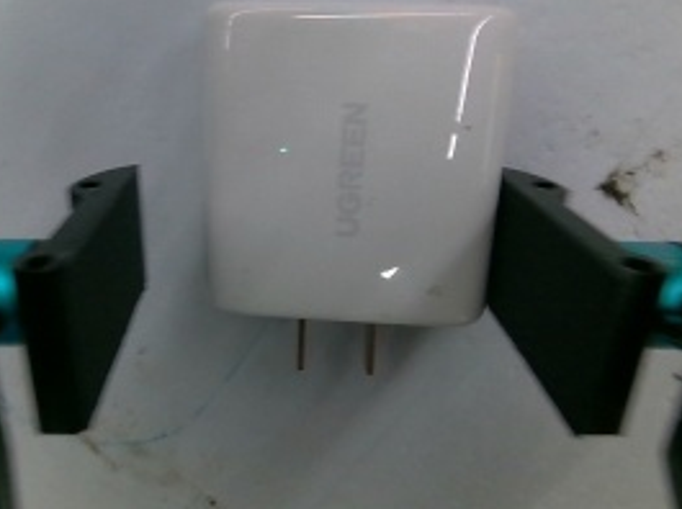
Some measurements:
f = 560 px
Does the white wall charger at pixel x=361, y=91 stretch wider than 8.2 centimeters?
no

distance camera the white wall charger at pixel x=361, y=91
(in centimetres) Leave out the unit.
8.0

